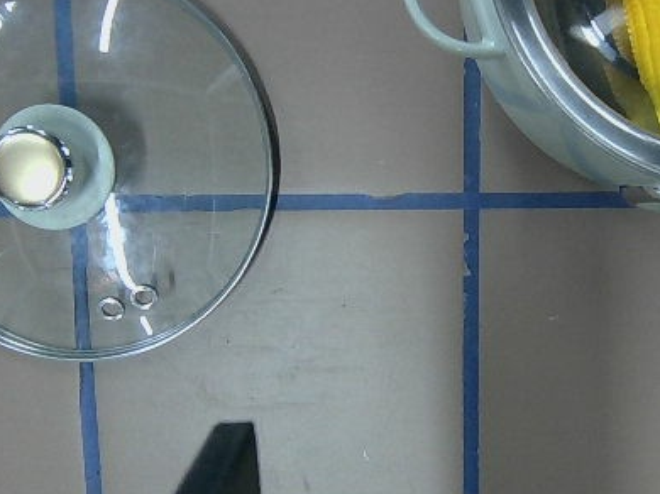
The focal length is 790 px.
Input: lateral offset of the lid at x=78, y=176 from the gripper fingers?
Output: Left 21.3cm
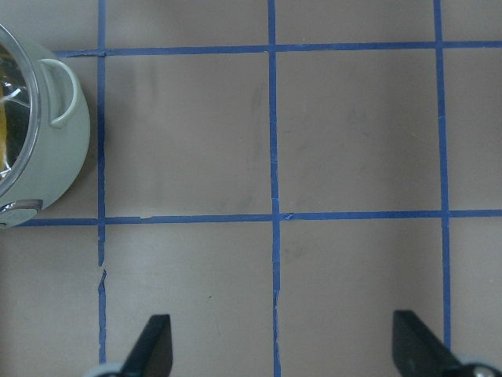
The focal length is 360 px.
Input: lateral offset of the pot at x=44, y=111 from the gripper fingers?
Output: Left 23.5cm
